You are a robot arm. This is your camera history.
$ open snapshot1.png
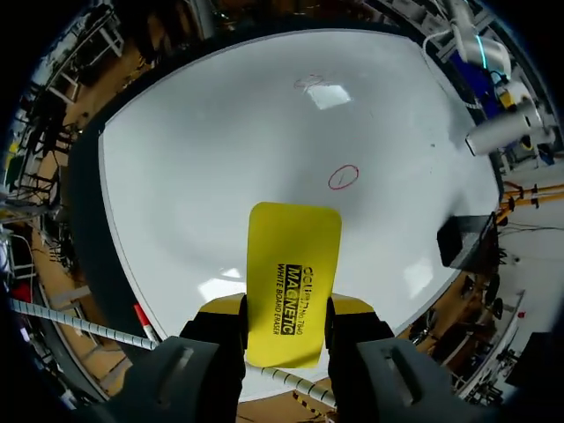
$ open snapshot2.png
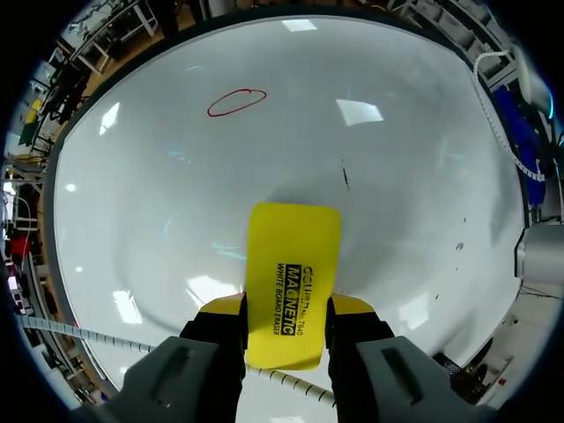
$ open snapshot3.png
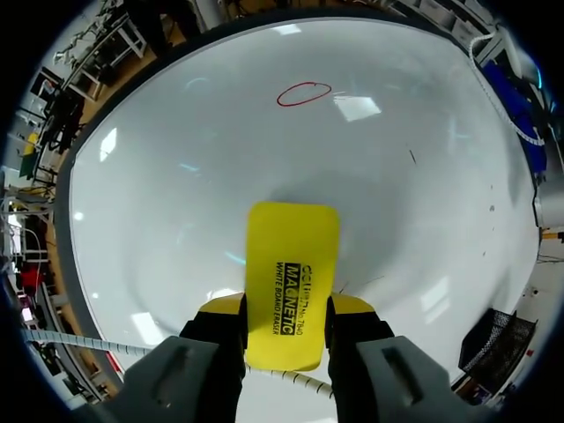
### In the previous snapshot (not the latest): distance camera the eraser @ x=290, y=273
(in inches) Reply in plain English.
From where the picture was taken, the eraser @ x=290, y=273 is about 3.7 inches away.

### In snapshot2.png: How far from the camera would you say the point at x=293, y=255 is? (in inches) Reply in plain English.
In camera coordinates, the point at x=293, y=255 has a depth of 3.8 inches.

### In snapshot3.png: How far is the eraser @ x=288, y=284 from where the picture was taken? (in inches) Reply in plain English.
The distance from the camera to the eraser @ x=288, y=284 is 3.7 inches.

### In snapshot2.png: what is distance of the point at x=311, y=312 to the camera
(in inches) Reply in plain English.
Looking through the camera, the point at x=311, y=312 is about 3.7 inches away.

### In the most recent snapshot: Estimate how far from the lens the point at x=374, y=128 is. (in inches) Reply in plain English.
Seen from the camera, the point at x=374, y=128 lies at a depth of 5.0 inches.

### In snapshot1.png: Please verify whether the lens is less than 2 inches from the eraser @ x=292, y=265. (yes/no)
no

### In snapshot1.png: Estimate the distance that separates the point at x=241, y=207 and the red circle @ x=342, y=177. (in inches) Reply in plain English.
Straight-line distance, the point at x=241, y=207 to the red circle @ x=342, y=177: 5.2 inches.

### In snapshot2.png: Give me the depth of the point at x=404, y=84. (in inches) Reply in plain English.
The point at x=404, y=84 has a depth from the camera of 5.2 inches.

